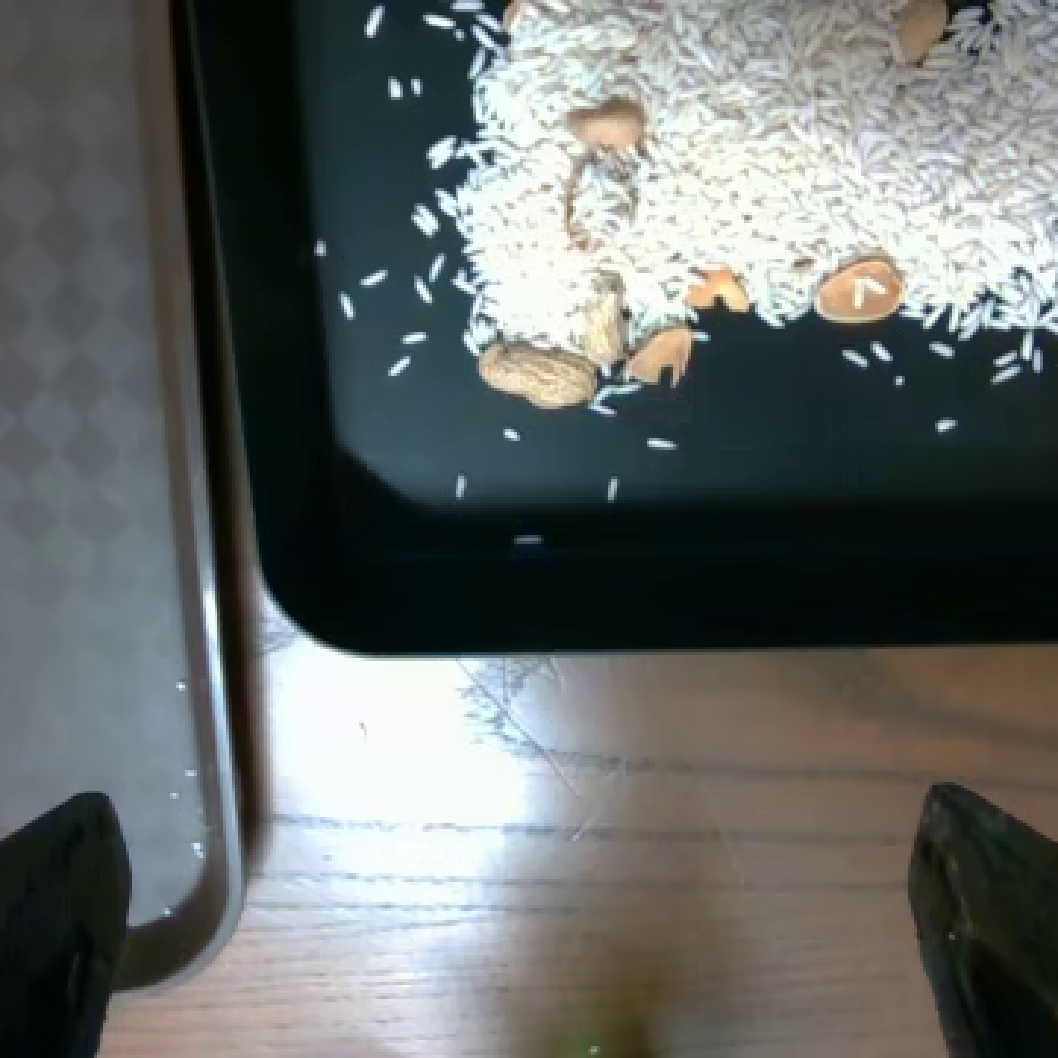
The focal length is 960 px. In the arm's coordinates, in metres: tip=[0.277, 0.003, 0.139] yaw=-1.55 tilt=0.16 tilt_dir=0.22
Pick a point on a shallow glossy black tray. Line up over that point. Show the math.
Shallow glossy black tray: pixel (747, 559)
Where the gripper would land: (522, 506)
Gap right in the picture: about 0.057 m
Gap up in the picture: about -0.012 m
Picture right, in the arm's axes = (cos(yaw), sin(yaw)) = (cos(-1.55), sin(-1.55)) = (0.021, -1.000)
Picture up, in the arm's axes = (-sin(yaw), cos(yaw)) = (1.000, 0.021)
Move = gap right * picture right + gap up * picture up = 0.057 * (0.021, -1.000) + (-0.012) * (1.000, 0.021) = (-0.011, -0.057) m
Target = tip + move = (0.277, 0.003) + (-0.011, -0.057) = (0.266, -0.054) m
Length of the move = sqrt((-0.011)^2 + (-0.057)^2) = 0.058 m
Lined up already (within 0.02 m)? 0.058 >= 0.02, so no
